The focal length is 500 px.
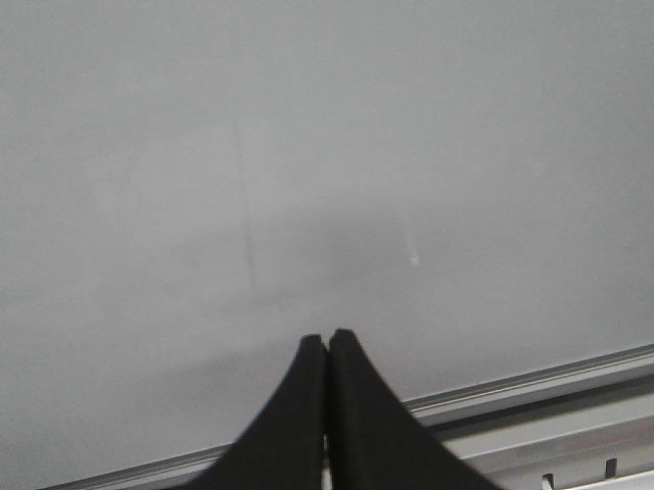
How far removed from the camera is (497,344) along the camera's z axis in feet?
0.870

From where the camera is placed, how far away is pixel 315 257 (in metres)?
0.228

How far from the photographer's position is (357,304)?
0.243m

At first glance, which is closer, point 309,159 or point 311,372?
point 311,372

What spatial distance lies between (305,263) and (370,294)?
0.119ft

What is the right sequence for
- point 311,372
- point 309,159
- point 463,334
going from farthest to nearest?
point 463,334 > point 309,159 > point 311,372

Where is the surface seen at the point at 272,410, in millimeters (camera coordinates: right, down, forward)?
(-9, 28, 81)

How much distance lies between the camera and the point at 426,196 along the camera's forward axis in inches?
8.61

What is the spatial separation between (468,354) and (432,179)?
107 mm

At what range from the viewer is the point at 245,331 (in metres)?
0.244

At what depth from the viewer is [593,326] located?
263mm

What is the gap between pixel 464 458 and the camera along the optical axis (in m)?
0.307

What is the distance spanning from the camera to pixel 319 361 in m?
0.097

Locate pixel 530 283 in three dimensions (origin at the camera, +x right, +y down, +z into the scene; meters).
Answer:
(0.097, 0.024, 0.245)

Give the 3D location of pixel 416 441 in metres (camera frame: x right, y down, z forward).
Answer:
(0.012, 0.029, 0.071)

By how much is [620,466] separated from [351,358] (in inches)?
13.17

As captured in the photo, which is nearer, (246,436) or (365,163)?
(246,436)

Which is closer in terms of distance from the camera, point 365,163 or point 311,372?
point 311,372

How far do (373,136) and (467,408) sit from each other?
0.158m

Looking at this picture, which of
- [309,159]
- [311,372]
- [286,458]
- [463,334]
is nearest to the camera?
[286,458]

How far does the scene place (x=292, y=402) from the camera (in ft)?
0.273

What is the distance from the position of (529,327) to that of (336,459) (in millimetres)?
204
